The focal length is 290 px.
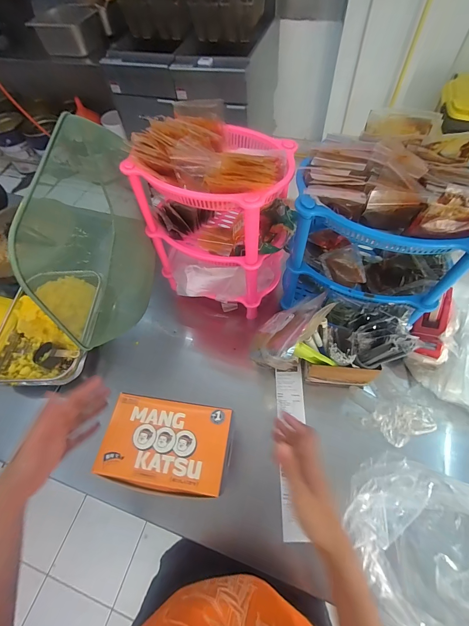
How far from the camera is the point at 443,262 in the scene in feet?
1.648

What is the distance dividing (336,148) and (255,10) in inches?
69.07

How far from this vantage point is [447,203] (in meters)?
0.327

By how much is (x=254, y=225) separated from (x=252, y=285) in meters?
0.164

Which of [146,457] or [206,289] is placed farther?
[206,289]

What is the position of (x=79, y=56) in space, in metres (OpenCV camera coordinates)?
(-0.853, -1.407, 1.596)

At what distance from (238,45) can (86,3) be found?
0.894 m

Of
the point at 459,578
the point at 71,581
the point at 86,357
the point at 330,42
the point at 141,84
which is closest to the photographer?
the point at 459,578

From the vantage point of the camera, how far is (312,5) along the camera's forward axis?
170.7 centimetres

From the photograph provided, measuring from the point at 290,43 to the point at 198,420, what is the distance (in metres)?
2.432

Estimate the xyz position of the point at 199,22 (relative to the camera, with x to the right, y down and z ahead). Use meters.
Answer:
(-0.174, -1.461, 1.461)

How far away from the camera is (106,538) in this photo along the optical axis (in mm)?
1239

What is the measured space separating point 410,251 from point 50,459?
557 mm

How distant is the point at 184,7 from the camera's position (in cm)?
141.4

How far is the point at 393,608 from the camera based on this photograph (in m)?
0.398

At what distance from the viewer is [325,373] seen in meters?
0.588

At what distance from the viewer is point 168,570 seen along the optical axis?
0.631 metres

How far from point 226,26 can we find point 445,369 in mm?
1856

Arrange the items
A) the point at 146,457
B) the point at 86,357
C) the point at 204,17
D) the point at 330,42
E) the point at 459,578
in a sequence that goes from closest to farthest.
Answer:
the point at 146,457
the point at 459,578
the point at 86,357
the point at 204,17
the point at 330,42

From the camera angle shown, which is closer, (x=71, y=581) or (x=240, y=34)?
(x=71, y=581)

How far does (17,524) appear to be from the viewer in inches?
13.32

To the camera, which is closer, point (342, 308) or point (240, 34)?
point (342, 308)

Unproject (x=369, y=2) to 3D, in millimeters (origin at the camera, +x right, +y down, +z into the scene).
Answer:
(696, -1595, 1495)
